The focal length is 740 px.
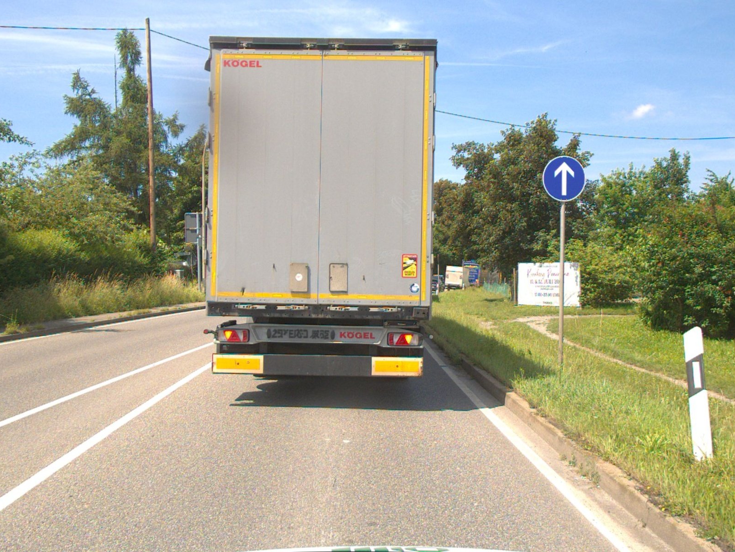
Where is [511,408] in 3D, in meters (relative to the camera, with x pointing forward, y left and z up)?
(8.67, -1.67, -1.46)

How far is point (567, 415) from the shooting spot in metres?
6.99

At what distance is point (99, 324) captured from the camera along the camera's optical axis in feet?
64.7

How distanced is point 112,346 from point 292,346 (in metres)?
6.91

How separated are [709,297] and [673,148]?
1174 inches

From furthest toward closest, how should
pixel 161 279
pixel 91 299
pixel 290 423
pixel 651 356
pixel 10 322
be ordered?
pixel 161 279, pixel 91 299, pixel 10 322, pixel 651 356, pixel 290 423

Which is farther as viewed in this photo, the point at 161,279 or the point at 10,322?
the point at 161,279

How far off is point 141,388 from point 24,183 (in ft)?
59.8

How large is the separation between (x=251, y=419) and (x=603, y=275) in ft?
79.5

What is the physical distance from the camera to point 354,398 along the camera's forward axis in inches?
356

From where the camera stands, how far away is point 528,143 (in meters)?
36.4

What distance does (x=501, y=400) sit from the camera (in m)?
9.24

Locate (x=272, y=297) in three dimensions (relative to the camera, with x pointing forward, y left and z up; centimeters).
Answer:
(823, 106, -23)

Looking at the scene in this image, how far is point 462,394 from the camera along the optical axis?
9639mm

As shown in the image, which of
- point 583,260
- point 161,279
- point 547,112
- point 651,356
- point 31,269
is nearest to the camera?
point 651,356

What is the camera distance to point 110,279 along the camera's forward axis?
2784 cm

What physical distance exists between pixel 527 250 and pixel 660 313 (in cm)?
1520

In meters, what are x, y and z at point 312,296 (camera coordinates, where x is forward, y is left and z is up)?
(8.22, 0.61, -0.22)

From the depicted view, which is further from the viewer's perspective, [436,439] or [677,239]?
[677,239]

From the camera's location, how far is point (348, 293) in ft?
27.0

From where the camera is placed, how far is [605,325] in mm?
22383

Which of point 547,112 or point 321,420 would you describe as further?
point 547,112

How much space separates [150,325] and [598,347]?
11.7m
